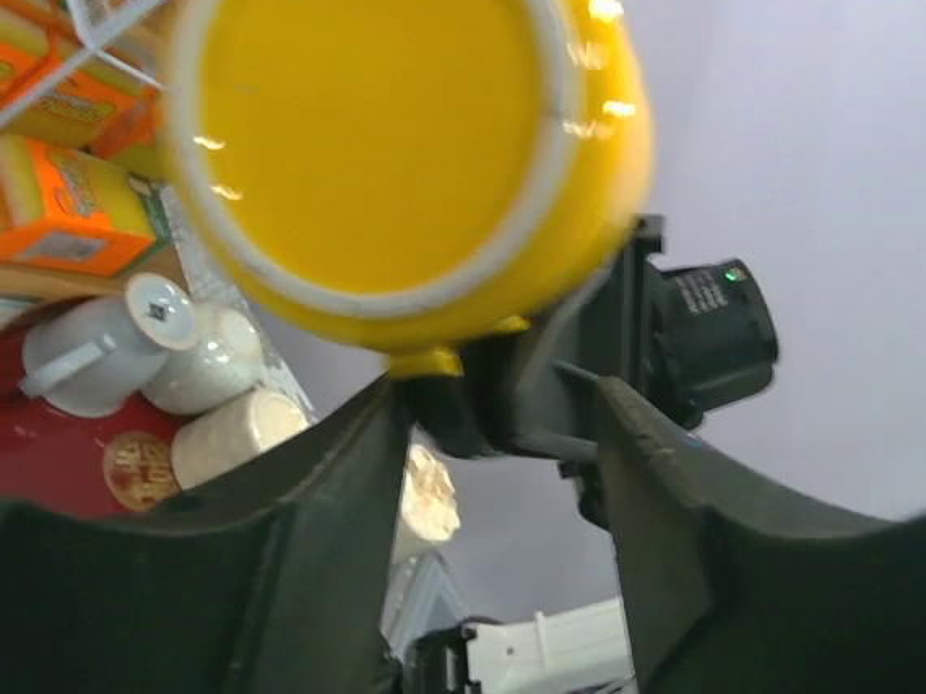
If image x increased to the left instead, would the x of the cream mug at x=95, y=353 minus the x of the yellow mug at x=406, y=116 be negative or positive?

Positive.

Trimming a strip off just one side edge, which side, right or left, would you crop to cut out the cream mug at x=95, y=353 but keep the yellow mug at x=406, y=116?

Left.

If a lamp at the camera lit two equally pale objects, which would get less light, the cream mug at x=95, y=353 or the yellow mug at x=406, y=116?

The cream mug.

